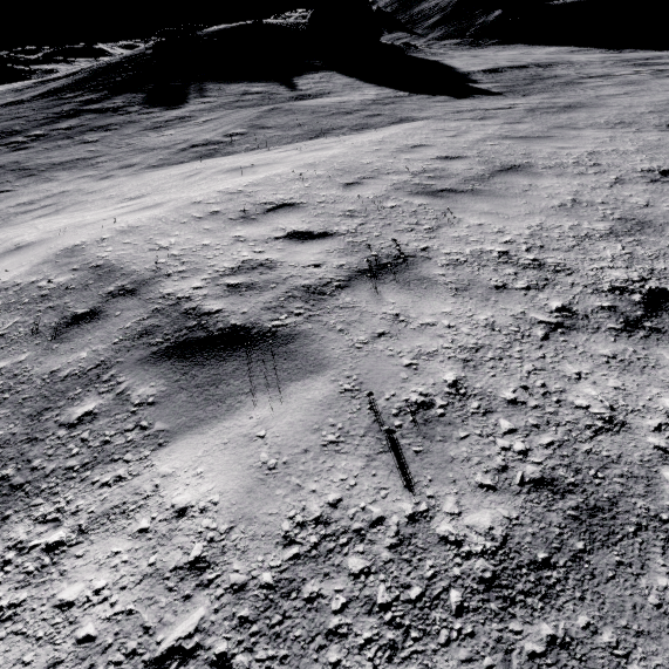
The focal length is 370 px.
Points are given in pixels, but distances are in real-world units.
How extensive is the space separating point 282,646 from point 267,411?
110 cm

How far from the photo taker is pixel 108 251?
13.0 ft

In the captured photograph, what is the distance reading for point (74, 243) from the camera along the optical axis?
4188 mm

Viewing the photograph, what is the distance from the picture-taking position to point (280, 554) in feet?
5.34

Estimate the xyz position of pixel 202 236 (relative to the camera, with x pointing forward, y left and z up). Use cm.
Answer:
(426, 151, 113)

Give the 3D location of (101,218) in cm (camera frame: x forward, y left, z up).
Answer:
(557, 349, 175)

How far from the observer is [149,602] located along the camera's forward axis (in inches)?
59.7

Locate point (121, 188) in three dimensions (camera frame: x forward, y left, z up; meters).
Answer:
(8.57, 4.92, 3.39)

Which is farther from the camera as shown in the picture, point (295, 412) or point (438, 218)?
point (438, 218)

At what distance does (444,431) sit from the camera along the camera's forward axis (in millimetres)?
2050

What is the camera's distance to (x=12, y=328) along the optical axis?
3.22 m

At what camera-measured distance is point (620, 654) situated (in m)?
1.35

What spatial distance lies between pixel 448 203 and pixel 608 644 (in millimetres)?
4667

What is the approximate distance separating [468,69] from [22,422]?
74.9ft

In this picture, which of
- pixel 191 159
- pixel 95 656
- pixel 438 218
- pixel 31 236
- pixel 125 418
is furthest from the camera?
pixel 191 159

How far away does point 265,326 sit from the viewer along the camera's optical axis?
9.25 ft

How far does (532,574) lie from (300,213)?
428 cm

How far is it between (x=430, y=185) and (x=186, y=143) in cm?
934

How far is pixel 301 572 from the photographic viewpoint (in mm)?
1574

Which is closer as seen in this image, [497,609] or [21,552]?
[497,609]

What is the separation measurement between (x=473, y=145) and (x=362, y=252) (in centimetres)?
533

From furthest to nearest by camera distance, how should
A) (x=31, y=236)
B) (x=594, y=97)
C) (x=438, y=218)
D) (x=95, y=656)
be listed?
(x=594, y=97)
(x=31, y=236)
(x=438, y=218)
(x=95, y=656)

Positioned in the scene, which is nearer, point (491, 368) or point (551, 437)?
point (551, 437)
